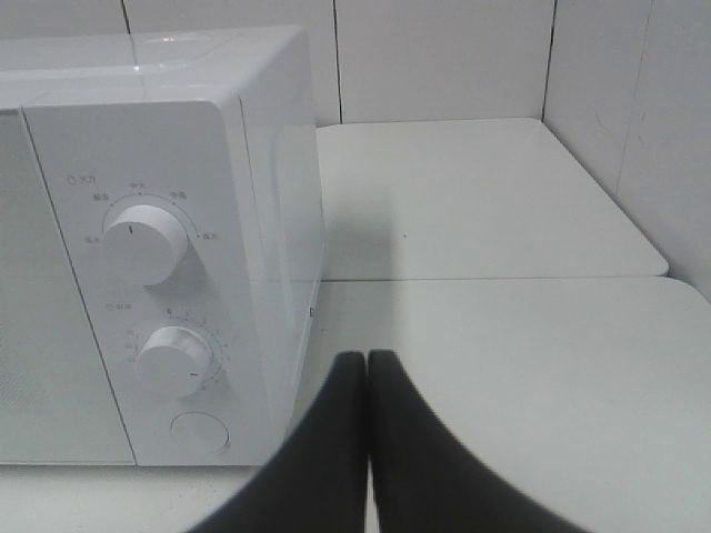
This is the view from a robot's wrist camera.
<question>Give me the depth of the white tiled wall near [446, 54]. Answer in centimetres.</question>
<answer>Depth: 72.4 centimetres.</answer>
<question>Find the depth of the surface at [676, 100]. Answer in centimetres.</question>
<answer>Close to 44.7 centimetres.</answer>
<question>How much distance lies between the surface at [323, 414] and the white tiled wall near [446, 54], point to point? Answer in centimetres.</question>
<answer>About 70.2 centimetres apart.</answer>
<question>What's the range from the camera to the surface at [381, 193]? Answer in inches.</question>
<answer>Maybe 23.0 inches.</answer>
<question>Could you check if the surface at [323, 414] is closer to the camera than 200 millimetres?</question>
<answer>yep</answer>
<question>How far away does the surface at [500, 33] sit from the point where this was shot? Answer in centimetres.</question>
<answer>I'd say 71.1 centimetres.</answer>
